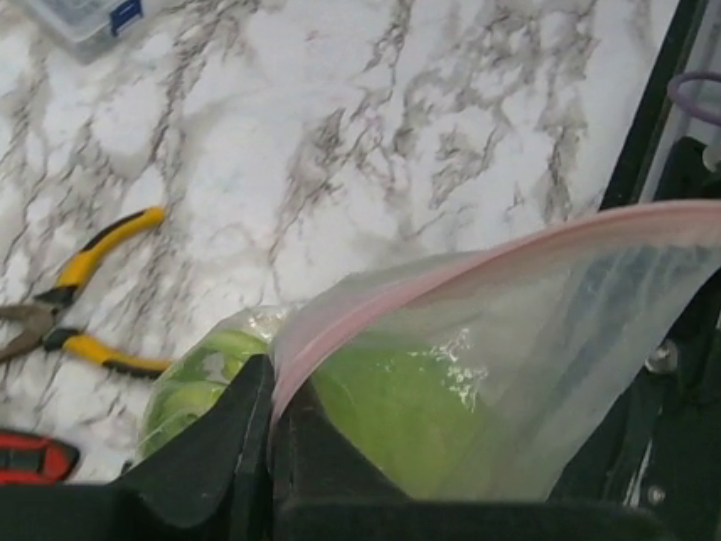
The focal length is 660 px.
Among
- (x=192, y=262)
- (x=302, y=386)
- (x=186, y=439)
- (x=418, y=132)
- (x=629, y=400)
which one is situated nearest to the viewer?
(x=186, y=439)

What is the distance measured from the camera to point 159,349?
1.330 feet

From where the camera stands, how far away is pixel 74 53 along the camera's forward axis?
1.511 feet

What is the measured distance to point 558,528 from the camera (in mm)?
33

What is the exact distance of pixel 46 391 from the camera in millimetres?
381

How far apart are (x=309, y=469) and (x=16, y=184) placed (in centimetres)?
41.0

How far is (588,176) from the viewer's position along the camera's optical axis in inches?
20.91

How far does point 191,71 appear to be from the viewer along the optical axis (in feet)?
1.572

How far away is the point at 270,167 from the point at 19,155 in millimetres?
170

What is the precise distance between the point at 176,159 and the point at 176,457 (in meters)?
0.394

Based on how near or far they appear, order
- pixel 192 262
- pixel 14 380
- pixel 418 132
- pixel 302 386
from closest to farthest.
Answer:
pixel 302 386
pixel 14 380
pixel 192 262
pixel 418 132

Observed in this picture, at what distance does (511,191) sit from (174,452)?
45.0 centimetres

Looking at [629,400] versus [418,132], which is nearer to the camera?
[629,400]

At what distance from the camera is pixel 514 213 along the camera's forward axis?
0.504 m

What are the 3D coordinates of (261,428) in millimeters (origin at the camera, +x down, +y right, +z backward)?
(25, -15, -101)

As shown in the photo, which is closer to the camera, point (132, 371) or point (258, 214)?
point (132, 371)

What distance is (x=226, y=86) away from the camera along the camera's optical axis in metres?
0.482

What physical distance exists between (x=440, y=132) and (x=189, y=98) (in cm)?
18.9

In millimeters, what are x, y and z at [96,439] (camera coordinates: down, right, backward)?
(101, -158, -378)

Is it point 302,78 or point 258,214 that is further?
point 302,78

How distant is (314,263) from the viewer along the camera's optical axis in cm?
45.1

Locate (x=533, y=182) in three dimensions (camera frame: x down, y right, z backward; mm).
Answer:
(-66, 130, -516)

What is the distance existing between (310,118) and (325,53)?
0.060m
